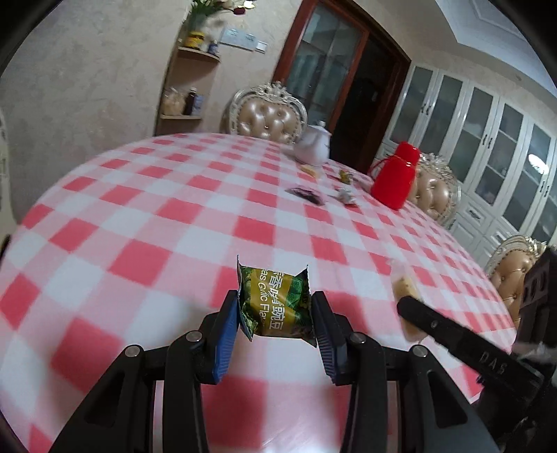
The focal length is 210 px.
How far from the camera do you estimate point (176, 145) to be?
0.520m

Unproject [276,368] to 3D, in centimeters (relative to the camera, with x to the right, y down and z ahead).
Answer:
(0.1, 9.8, 14.5)

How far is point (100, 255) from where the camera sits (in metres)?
0.168

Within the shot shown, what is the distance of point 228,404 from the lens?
0.112 meters

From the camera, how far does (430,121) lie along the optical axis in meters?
1.519

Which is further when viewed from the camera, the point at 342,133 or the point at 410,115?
the point at 342,133

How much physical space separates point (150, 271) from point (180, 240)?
59 millimetres

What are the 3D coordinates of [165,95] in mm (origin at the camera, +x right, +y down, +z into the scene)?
(-518, -686, 744)

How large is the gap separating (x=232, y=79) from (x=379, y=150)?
1.807 m

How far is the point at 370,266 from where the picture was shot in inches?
12.11

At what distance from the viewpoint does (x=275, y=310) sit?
0.109 meters

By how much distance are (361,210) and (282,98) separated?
1.154 metres

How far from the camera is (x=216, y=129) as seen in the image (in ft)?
4.055

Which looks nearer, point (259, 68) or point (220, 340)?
point (220, 340)

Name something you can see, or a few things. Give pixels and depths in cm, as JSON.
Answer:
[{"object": "checked desk", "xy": [146, 223], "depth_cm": 23.3}]

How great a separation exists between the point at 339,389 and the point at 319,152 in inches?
26.38

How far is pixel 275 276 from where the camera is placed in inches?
4.92

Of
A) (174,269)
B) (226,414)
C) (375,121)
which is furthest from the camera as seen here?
(375,121)
